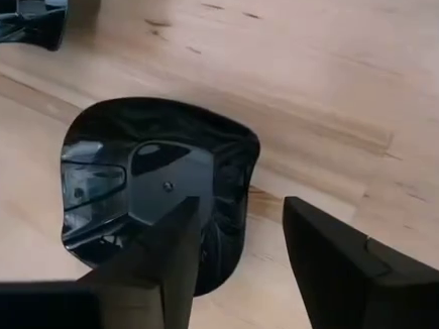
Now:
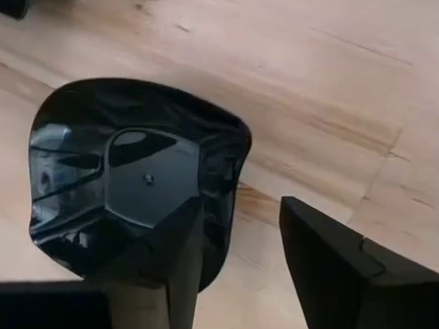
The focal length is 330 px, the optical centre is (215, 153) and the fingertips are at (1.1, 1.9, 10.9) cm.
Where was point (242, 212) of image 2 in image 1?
[255, 214]
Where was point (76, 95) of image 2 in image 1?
[103, 114]
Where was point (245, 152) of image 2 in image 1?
[255, 159]
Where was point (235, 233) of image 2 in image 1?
[249, 235]
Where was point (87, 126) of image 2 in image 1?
[115, 141]
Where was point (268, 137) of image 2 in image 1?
[275, 144]
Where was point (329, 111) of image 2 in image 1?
[329, 119]
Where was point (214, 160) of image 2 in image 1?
[229, 168]
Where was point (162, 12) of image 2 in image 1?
[177, 37]
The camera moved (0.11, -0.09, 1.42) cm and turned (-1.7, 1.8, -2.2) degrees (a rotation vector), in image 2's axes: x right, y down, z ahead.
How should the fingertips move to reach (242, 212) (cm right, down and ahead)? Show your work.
Match in image 1: (255, 214)
Lens distortion: small
Without the rotation = (255, 214) rotated by (1.7, -1.8, 2.2) degrees = (242, 205)
Parallax in y = 205 − 212 = -7 px, too small to triangulate
Depth by eye ≈ 13.4 cm
Right of the camera = (x − centre x) × depth / focal length = (242 − 215) × 13.4 / 330 = 1.1 cm
Down from the camera = (y − centre y) × depth / focal length = (212 − 153) × 13.4 / 330 = 2.4 cm
From the fingertips = (right, down, depth) − fingertips = (1.1, 2.4, 13.4) − (1.1, 1.9, 10.9) = (0.0, 0.5, 2.5) cm
If I closed now, would that point be between the fingertips? no
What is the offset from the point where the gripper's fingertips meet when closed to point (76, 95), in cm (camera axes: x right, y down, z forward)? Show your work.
Match in image 1: (103, 114)
Lens distortion: small
Without the rotation = (103, 114) rotated by (1.7, -1.8, 2.2) degrees = (93, 99)
Parallax in x = 93 − 76 = 17 px
Pixels from centre = 93 − 215 = -122 px
Depth = (focal length × move right − pixels from centre × move ahead) / parallax = (330 × 0.11 − (-122) × 1.42) / 17 = (36.3 − (-173.24)) / 17 = 209.54 / 17 = 12.3 cm
Right of the camera = (x − centre x) × depth / focal length = (76 − 215) × 12.3 / 330 = -5.2 cm
Down from the camera = (y − centre y) × depth / focal length = (95 − 153) × 12.3 / 330 = -2.2 cm
From the fingertips = (right, down, depth) − fingertips = (-5.2, -2.2, 12.3) − (1.1, 1.9, 10.9) = (-6.3, -4.1, 1.4) cm
If I closed now, would that point be between the fingertips? no
